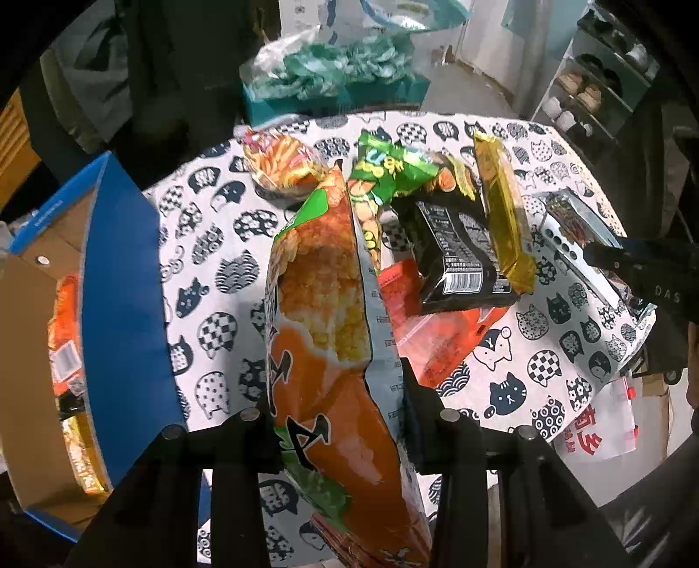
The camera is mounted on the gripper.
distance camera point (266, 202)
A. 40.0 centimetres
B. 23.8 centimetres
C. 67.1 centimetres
B.
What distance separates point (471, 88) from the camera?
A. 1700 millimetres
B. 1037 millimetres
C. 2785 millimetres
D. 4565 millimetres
B.
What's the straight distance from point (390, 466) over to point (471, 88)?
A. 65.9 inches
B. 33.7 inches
A.
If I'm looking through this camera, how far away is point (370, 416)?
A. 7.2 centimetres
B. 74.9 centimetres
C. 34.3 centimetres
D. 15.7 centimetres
A.
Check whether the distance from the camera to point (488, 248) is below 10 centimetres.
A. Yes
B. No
B.
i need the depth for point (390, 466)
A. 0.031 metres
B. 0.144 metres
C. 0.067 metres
C.
